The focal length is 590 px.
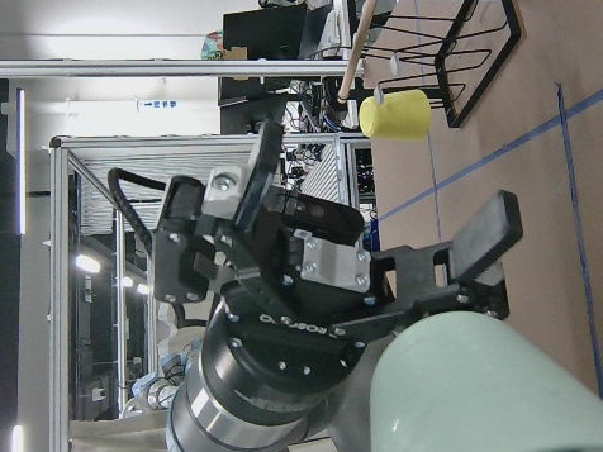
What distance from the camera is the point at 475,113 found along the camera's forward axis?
0.83 metres

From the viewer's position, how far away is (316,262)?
0.769ft

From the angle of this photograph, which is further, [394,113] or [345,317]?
[394,113]

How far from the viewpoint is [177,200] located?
0.21 m

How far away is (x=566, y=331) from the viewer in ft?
2.09

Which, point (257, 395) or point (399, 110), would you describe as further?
point (399, 110)

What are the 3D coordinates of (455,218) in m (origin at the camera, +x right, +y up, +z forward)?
(0.247, 0.012, 0.931)

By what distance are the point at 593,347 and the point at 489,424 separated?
0.53 m

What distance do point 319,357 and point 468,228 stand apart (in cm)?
8.8

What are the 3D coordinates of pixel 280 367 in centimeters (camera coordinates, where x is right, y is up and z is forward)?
(-0.9, -6.2, 26.1)

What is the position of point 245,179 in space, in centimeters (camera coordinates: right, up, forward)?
(-1.9, 1.6, 19.7)

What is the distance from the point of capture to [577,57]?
581 millimetres

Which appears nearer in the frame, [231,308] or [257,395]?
[231,308]

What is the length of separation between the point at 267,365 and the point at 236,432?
0.218ft

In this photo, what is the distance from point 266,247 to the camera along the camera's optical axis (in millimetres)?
223

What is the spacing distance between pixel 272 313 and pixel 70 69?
4.249 feet

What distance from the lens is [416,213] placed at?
1122 millimetres

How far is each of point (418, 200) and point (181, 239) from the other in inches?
36.48

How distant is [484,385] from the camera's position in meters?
0.14

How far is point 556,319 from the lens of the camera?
65.5 centimetres

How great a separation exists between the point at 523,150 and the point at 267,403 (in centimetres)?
54.2

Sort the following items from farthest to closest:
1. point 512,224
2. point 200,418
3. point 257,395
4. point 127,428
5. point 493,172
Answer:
point 127,428
point 493,172
point 200,418
point 257,395
point 512,224

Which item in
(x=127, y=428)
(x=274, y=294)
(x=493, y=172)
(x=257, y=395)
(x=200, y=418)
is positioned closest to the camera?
(x=274, y=294)
